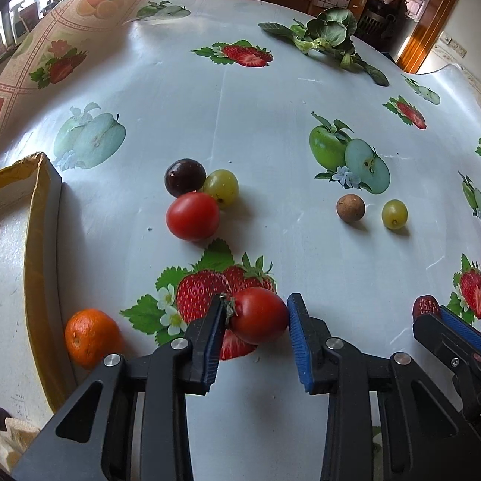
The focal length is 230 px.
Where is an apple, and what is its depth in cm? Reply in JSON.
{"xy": [361, 160], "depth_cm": 19.4}
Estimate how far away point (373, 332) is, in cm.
13.7
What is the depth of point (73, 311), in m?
0.112
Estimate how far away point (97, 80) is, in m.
0.166
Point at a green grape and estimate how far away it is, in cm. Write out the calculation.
Position in the image: (221, 185)
Edges: (209, 174), (236, 198)
Apparent size = √((236 − 209)² + (198 − 174)²) = 36 px
Real size ≈ 2.4 cm
Distance from the camera = focal length × real size ÷ apparent size = 230 × 2.4 ÷ 36 = 15.3 cm
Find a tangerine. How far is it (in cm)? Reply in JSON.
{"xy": [92, 335], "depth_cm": 8.6}
